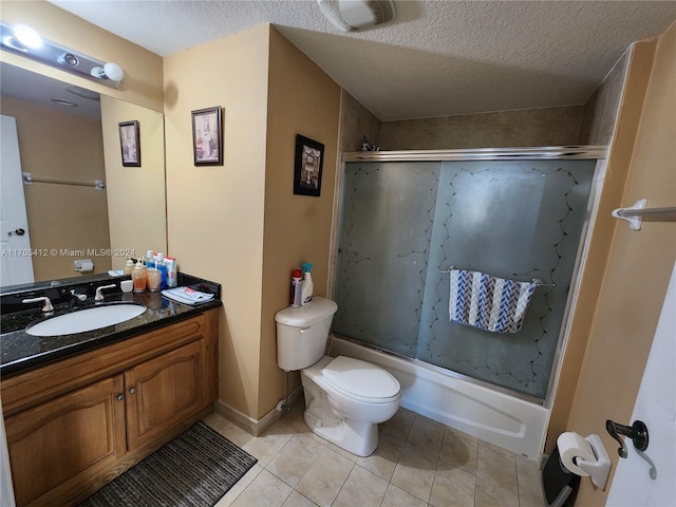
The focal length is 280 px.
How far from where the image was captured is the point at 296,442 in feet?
5.34

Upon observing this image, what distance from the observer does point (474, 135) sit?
2.12 m

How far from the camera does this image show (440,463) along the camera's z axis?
156cm

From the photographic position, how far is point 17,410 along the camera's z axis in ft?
3.12

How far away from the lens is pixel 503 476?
150 cm

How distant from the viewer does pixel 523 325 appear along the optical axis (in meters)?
1.60

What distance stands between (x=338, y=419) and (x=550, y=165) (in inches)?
72.5

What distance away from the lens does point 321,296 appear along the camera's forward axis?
205cm

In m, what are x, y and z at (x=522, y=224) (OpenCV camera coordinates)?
(1.03, -0.16, 1.56)

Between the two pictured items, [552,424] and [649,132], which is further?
[552,424]

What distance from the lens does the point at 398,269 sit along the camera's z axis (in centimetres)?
196

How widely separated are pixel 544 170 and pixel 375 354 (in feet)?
5.07

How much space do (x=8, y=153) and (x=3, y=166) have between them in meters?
0.06

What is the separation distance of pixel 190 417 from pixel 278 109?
1.78m

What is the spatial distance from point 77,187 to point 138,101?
587 mm

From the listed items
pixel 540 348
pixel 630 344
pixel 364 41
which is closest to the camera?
pixel 630 344

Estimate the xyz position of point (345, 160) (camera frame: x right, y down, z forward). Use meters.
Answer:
(0.06, -0.66, 1.98)

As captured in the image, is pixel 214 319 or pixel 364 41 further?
pixel 214 319

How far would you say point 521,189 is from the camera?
1548mm

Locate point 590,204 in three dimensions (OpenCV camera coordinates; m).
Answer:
(1.26, -0.25, 1.39)

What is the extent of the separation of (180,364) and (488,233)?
188 cm

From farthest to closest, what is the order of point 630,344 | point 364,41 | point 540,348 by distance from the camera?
point 540,348, point 364,41, point 630,344
